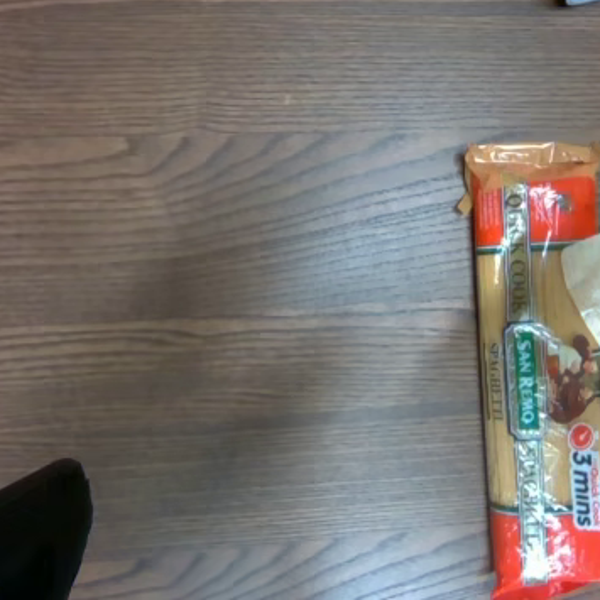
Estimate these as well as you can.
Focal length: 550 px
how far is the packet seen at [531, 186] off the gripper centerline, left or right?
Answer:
right: 10.8 centimetres
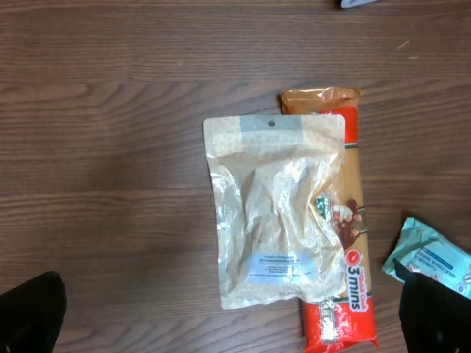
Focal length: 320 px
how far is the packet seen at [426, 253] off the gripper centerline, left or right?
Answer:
right: 24.8 centimetres
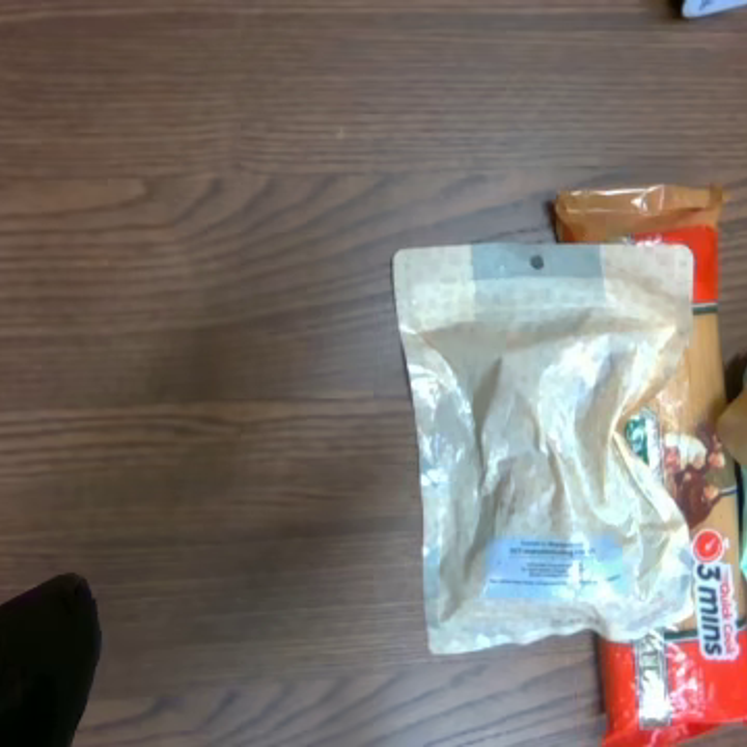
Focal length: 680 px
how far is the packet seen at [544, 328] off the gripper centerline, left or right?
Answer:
right: 5.3 centimetres
